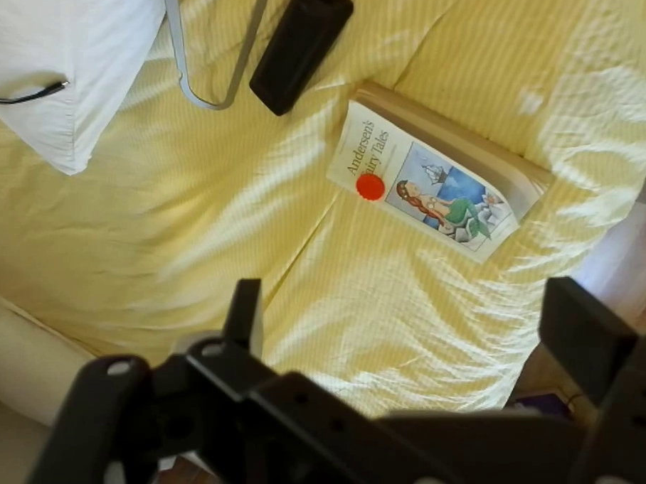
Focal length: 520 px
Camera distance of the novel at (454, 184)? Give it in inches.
It's about 19.9 in away.
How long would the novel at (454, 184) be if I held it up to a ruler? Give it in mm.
I make the novel at (454, 184) about 194 mm.
